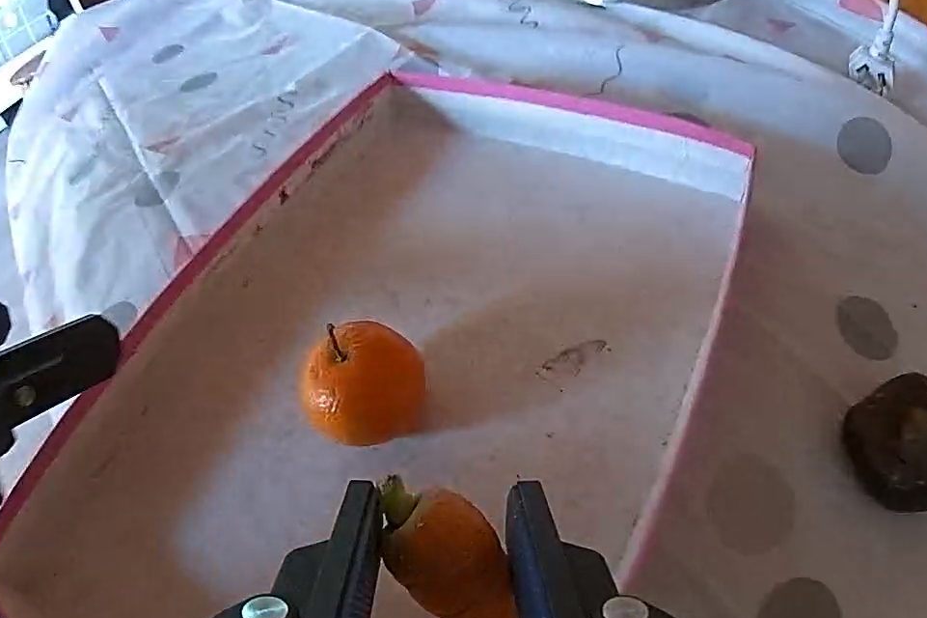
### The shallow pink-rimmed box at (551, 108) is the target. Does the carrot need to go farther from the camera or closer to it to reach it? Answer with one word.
farther

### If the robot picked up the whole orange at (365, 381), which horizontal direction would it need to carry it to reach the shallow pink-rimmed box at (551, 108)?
right

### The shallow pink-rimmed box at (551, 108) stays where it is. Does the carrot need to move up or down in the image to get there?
up

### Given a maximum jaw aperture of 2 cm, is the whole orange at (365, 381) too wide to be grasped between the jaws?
yes

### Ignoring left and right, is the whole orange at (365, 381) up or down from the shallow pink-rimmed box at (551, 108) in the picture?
down

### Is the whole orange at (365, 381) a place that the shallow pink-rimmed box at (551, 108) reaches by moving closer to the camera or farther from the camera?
closer

